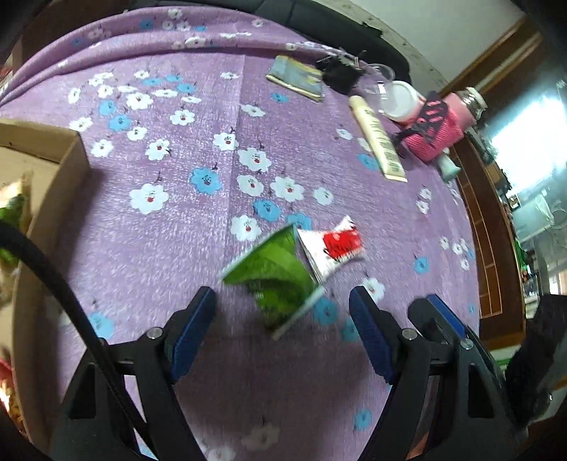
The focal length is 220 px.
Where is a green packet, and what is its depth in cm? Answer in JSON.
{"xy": [270, 269], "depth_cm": 10.6}
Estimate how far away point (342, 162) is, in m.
0.210
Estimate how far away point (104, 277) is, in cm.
9.2
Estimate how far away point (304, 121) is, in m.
0.213
